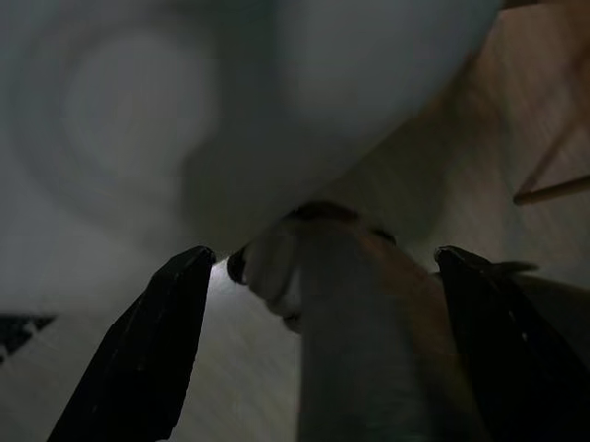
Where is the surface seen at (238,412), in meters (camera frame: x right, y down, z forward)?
(-0.107, 0.348, 0.672)

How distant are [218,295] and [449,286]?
0.572 meters

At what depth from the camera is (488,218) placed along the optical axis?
65.1 cm

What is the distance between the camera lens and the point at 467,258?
0.100m

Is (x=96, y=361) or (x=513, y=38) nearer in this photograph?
(x=96, y=361)

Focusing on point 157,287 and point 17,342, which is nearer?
point 157,287

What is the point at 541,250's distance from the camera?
0.693 m

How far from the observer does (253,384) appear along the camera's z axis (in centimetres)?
67.6

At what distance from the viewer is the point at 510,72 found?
0.635 m

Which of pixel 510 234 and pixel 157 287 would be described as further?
pixel 510 234

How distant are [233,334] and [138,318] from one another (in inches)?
24.03

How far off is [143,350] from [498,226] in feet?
2.303

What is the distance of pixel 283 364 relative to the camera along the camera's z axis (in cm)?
68.6

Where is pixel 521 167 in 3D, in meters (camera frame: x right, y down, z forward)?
(0.393, -0.092, 0.660)

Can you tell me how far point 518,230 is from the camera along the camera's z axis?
2.206 feet

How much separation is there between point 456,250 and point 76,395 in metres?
0.095

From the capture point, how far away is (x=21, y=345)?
0.597m

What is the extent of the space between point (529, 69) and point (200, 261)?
2.438ft

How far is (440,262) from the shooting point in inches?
4.44

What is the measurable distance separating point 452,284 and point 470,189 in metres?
0.592

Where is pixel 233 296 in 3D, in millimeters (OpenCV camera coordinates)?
(-110, 132, 646)
